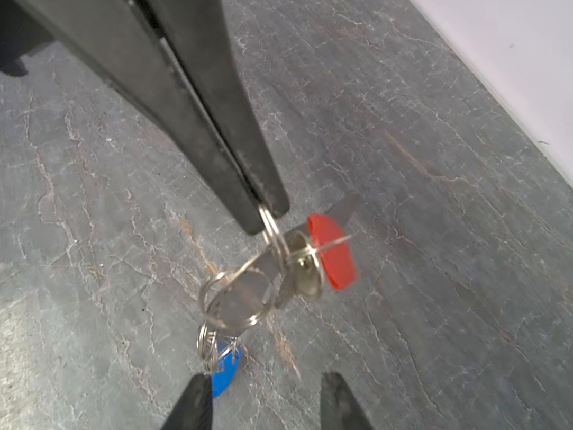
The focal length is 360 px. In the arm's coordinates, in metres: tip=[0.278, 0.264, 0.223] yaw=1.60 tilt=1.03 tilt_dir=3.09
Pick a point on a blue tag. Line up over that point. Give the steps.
Blue tag: pixel (223, 377)
Where the gripper would land: (226, 416)
Error right in the picture ≈ -0.004 m
Error up in the picture ≈ 0.025 m
Picture right, in the arm's axes = (cos(yaw), sin(yaw)) = (cos(1.60), sin(1.60)) = (-0.029, 1.000)
Picture up, in the arm's axes = (-sin(yaw), cos(yaw)) = (-1.000, -0.029)
Move = error right × picture right + error up × picture up = -0.004 × (-0.029, 1.000) + 0.025 × (-1.000, -0.029) = (-0.025, -0.005) m
New position = tip + move = (0.278, 0.264) + (-0.025, -0.005) = (0.253, 0.259) m
Length of the move = √((-0.025)² + (-0.005)²) = 0.025 m
Lined up already (within 0.02 m)? 0.025 ≥ 0.02, so no
